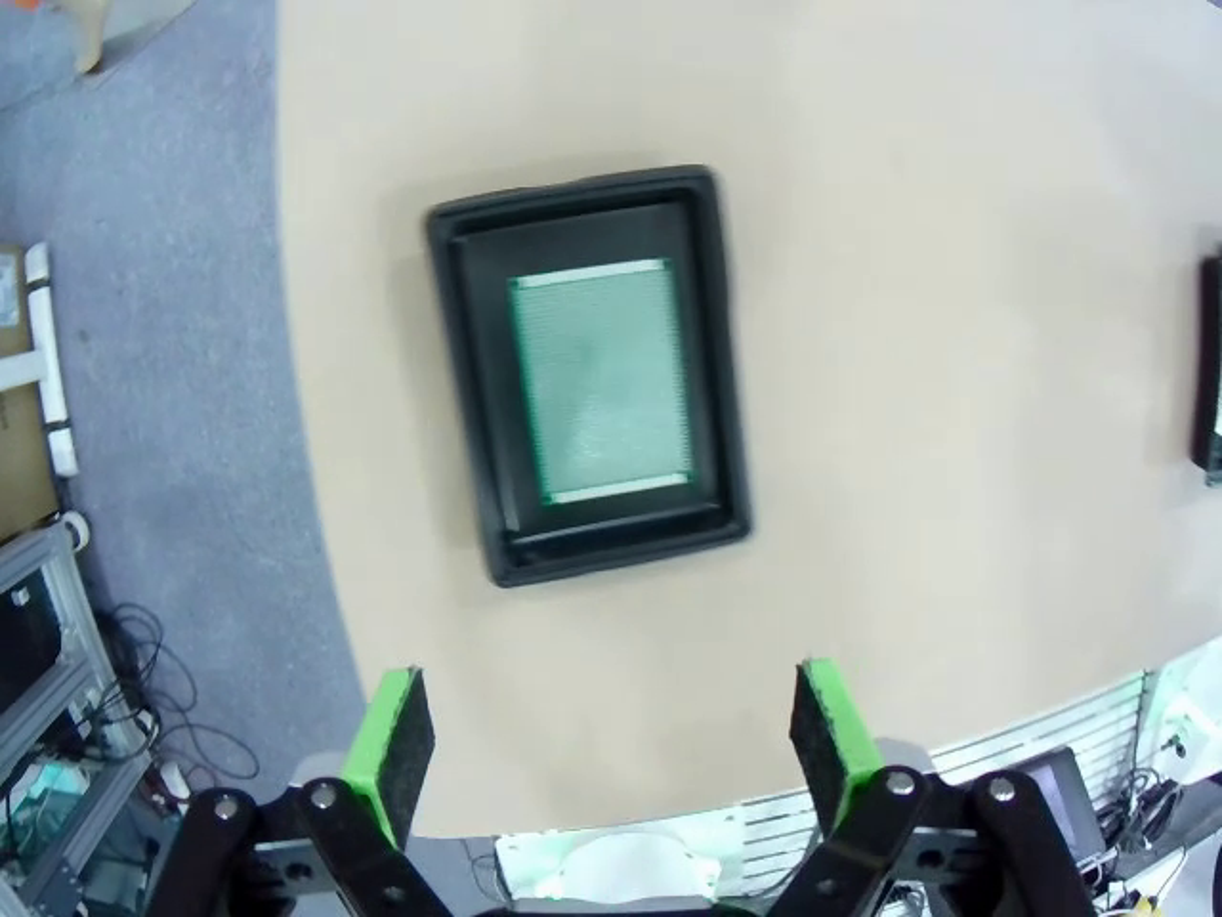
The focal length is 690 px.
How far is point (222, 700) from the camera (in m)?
1.337
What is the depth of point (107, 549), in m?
1.215
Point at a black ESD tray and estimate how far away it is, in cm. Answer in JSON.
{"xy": [489, 239], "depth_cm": 32.2}
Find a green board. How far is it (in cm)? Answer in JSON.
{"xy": [600, 348], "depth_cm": 34.4}
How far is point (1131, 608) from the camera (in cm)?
44.3
